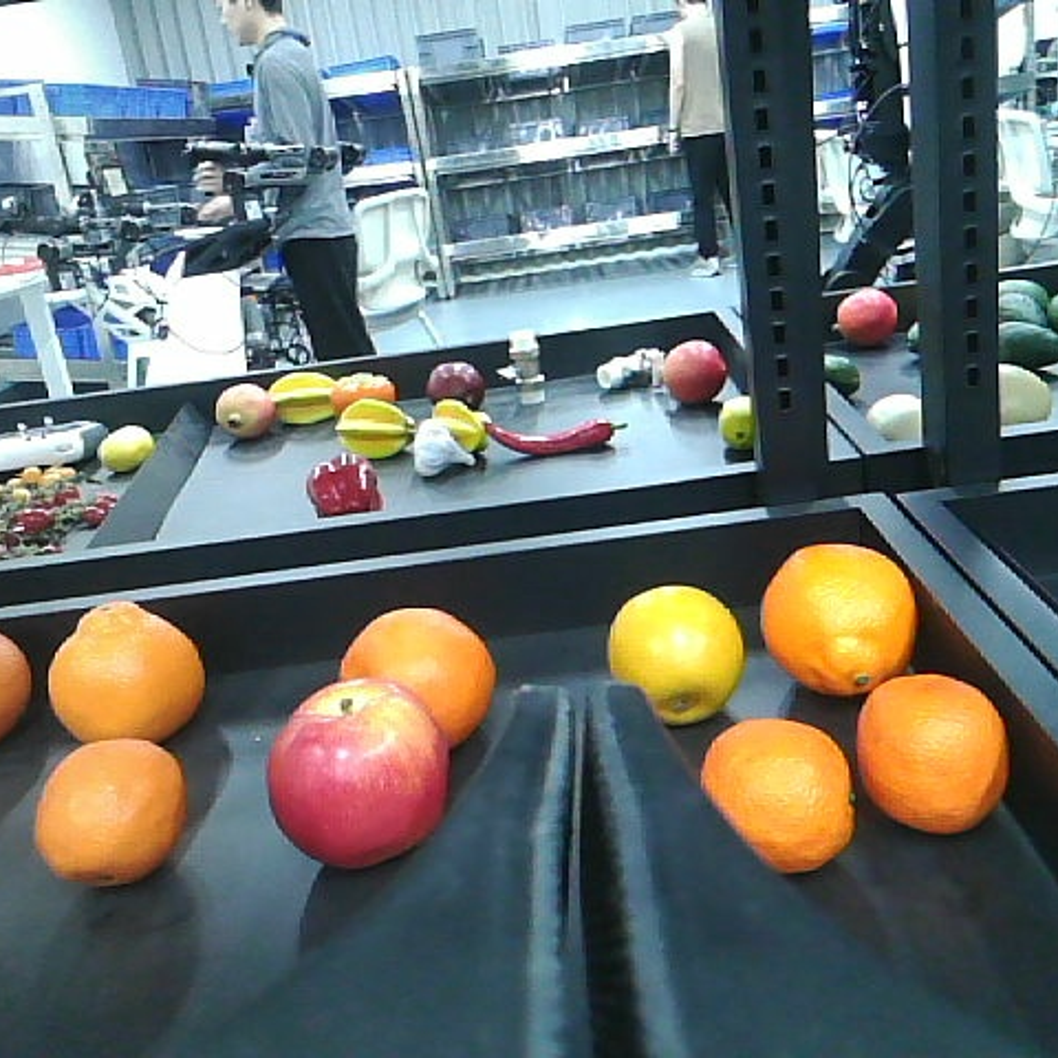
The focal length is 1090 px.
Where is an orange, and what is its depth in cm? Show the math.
Pixel: (433, 671)
Endpoints: (364, 628), (489, 702)
Size in the image = sqrt((489 - 364)^2 + (702 - 628)^2) = 145 px
Real size: about 9.1 cm
Depth = focal length * real size / size in the image = 1090 * 9.1 / 145 = 68.4 cm
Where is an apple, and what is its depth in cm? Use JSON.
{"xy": [358, 770], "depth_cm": 55.9}
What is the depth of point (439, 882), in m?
0.078
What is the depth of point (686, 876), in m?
0.079
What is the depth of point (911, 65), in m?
0.766
